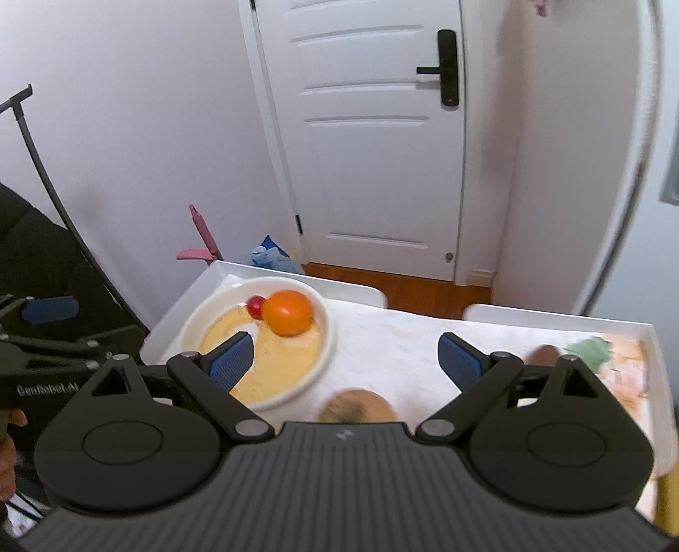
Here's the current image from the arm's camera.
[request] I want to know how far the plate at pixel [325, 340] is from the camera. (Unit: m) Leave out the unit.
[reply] 0.345
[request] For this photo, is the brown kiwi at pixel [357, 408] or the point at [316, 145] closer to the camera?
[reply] brown kiwi at pixel [357, 408]
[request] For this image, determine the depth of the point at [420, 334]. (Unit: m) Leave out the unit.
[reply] 0.363
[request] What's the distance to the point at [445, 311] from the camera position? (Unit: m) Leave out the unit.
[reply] 1.322
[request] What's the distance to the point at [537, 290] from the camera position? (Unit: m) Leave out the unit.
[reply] 0.616
